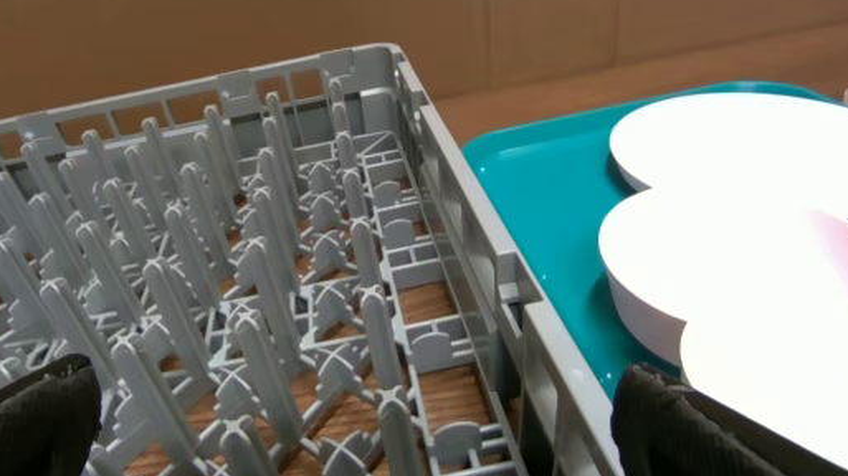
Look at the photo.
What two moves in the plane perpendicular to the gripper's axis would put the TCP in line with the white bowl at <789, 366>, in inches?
5.3 in to the right, 1.9 in down
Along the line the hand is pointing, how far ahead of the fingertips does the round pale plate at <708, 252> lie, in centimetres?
18.4 cm
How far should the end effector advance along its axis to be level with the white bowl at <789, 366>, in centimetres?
5.6 cm
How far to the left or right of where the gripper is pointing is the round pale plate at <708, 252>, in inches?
7.7 in to the right
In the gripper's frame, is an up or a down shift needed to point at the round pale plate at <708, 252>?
down
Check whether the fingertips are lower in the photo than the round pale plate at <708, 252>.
yes
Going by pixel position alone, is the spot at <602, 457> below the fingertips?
yes
